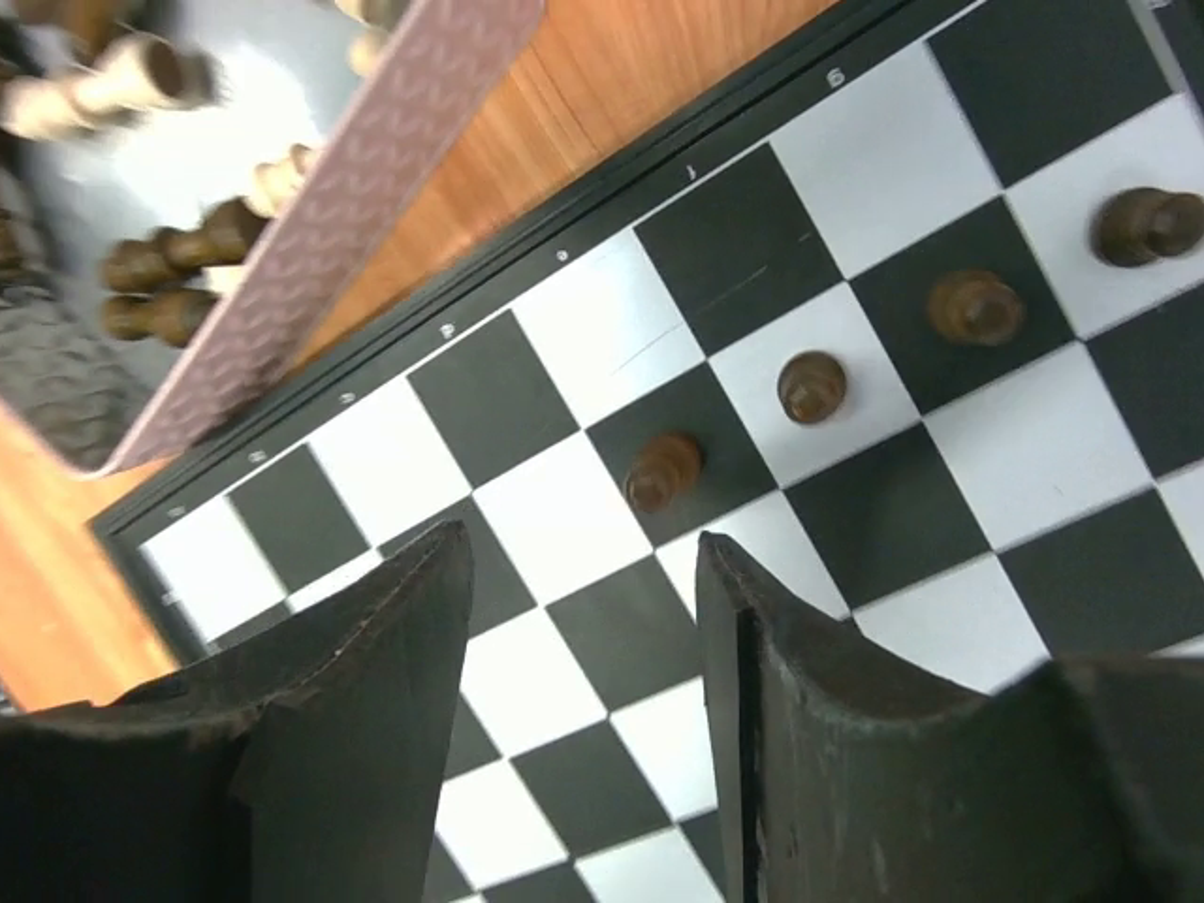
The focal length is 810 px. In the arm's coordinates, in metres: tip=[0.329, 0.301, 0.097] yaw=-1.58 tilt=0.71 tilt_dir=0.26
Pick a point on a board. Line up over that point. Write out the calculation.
Board: pixel (1110, 484)
Spot straight below the gripper: (616, 504)
Offset right in the image ≈ 0.105 m
Offset up in the image ≈ 0.003 m
Image right, in the arm's axes = (cos(yaw), sin(yaw)) = (cos(-1.58), sin(-1.58)) = (-0.009, -1.000)
Image up, in the arm's axes = (-sin(yaw), cos(yaw)) = (1.000, -0.009)
Move = offset right · image right + offset up · image up = 0.105 · (-0.009, -1.000) + 0.003 · (1.000, -0.009) = (0.002, -0.105) m
Goal = tip + move = (0.329, 0.301) + (0.002, -0.105) = (0.331, 0.196) m
Length of the move = √(0.002² + (-0.105)²) = 0.105 m
Lined up to begin with (within 0.02 m)? 0.105 ≥ 0.02, so no
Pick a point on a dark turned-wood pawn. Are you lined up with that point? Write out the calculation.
Dark turned-wood pawn: pixel (1150, 226)
Spot straight below the gripper: (616, 504)
Offset right in the image ≈ 0.097 m
Offset up in the image ≈ 0.056 m
Image right, in the arm's axes = (cos(yaw), sin(yaw)) = (cos(-1.58), sin(-1.58)) = (-0.009, -1.000)
Image up, in the arm's axes = (-sin(yaw), cos(yaw)) = (1.000, -0.009)
Move = offset right · image right + offset up · image up = 0.097 · (-0.009, -1.000) + 0.056 · (1.000, -0.009) = (0.055, -0.098) m
Goal = tip + move = (0.329, 0.301) + (0.055, -0.098) = (0.384, 0.203) m
Length of the move = √(0.055² + (-0.098)²) = 0.112 m
Lined up (within 0.02 m)? 0.112 ≥ 0.02, so no
